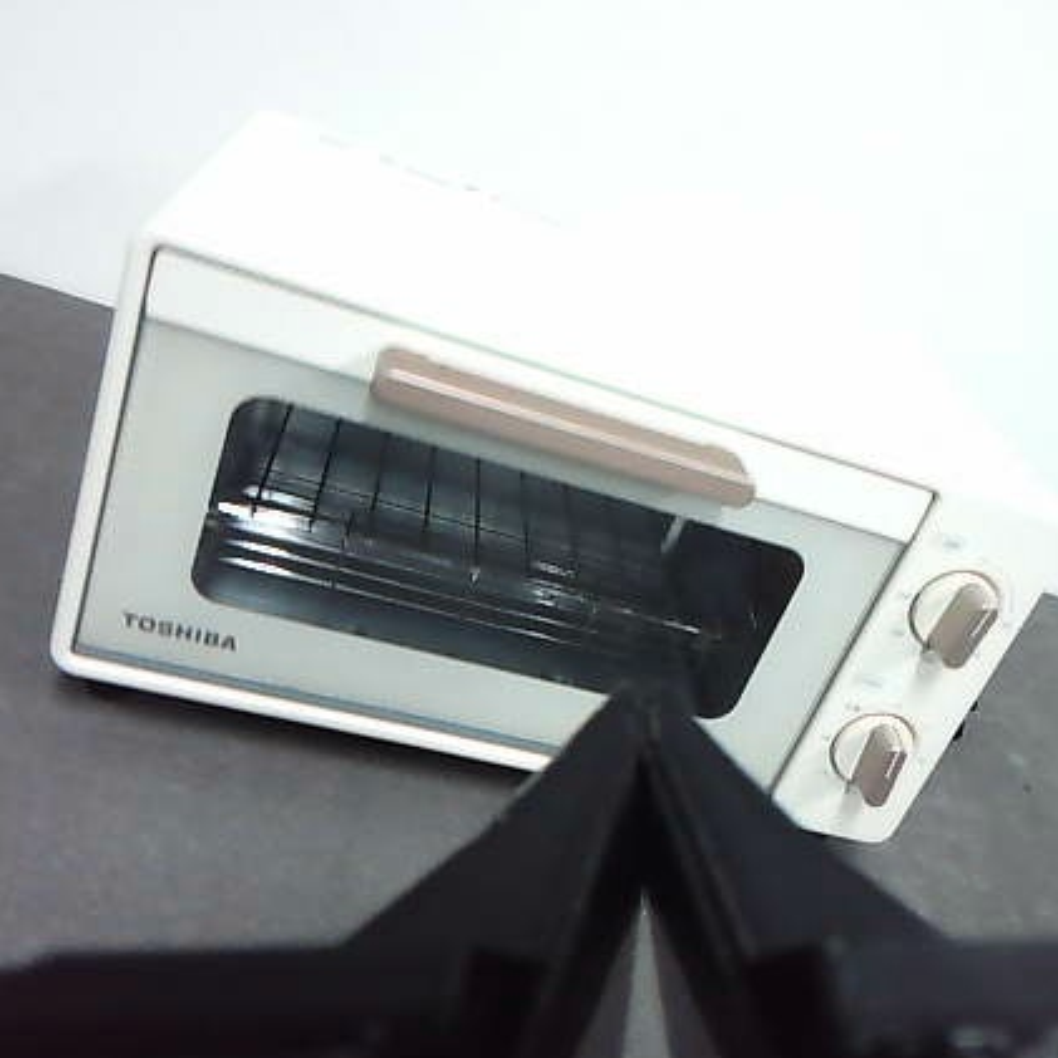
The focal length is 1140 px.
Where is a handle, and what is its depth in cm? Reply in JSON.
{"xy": [410, 380], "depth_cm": 36.8}
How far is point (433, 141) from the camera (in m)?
0.751
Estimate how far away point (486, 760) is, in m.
0.474
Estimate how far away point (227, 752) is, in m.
0.462
